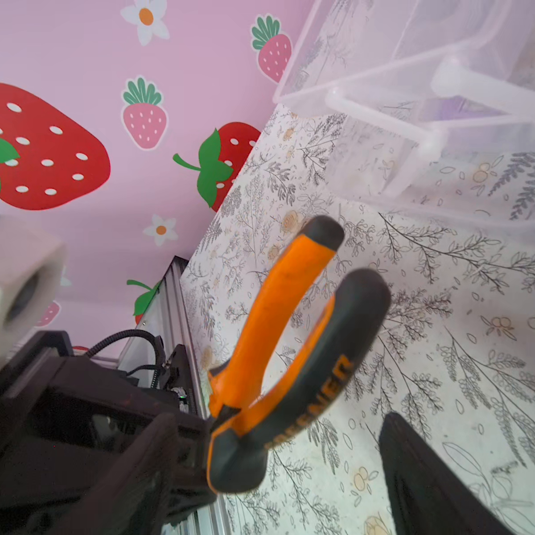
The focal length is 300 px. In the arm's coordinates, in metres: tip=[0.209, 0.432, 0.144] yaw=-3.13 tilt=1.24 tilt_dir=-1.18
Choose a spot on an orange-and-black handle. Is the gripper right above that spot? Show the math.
Orange-and-black handle: at (255, 424)
Going straight down, the gripper lands at: (275, 432)
Error right in the image ≈ -0.003 m
Error up in the image ≈ 0.002 m
Image right, in the arm's axes = (cos(yaw), sin(yaw)) = (cos(-3.13), sin(-3.13)) = (-1.000, -0.012)
Image up, in the arm's axes = (-sin(yaw), cos(yaw)) = (0.012, -1.000)
Move = error right × image right + error up × image up = -0.003 × (-1.000, -0.012) + 0.002 × (0.012, -1.000) = (0.003, -0.002) m
Target = tip + move = (0.209, 0.432) + (0.003, -0.002) = (0.212, 0.430) m
Length of the move = √(0.003² + (-0.002)²) = 0.004 m
Lined up (within 0.02 m)? 0.004 < 0.02, so yes
